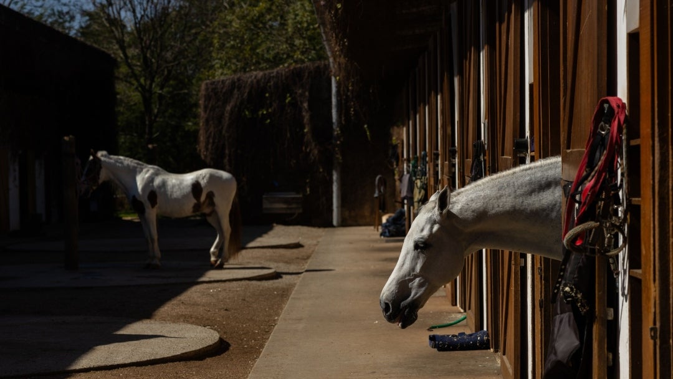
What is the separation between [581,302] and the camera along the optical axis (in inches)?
131

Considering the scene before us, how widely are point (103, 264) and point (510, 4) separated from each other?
970 cm

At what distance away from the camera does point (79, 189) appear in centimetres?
1305

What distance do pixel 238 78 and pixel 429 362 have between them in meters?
17.2

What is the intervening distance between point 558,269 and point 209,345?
3.88 metres

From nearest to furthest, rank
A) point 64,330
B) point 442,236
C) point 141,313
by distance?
point 442,236 → point 64,330 → point 141,313

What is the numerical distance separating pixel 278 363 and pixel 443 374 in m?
1.21

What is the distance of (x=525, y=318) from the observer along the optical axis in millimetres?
5594

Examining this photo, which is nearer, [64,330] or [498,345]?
[498,345]

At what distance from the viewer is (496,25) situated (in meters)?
6.29

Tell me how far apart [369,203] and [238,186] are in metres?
3.40

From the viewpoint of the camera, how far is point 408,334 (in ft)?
25.5

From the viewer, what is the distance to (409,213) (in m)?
16.0

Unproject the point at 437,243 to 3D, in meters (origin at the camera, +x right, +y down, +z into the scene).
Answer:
(0.46, 0.24, 4.15)

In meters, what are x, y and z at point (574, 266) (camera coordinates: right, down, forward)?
(0.87, 0.28, 3.38)

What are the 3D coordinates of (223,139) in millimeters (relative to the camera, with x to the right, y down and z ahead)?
(-2824, -1237, 22969)

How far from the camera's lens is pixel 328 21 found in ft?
33.2

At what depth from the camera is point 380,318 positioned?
8688mm

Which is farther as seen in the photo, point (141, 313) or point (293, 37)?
point (293, 37)

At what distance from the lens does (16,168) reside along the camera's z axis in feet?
72.6

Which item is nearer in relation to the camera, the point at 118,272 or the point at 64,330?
the point at 64,330

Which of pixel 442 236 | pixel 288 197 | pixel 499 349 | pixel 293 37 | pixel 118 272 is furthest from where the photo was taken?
pixel 293 37

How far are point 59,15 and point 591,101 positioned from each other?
37.0 m
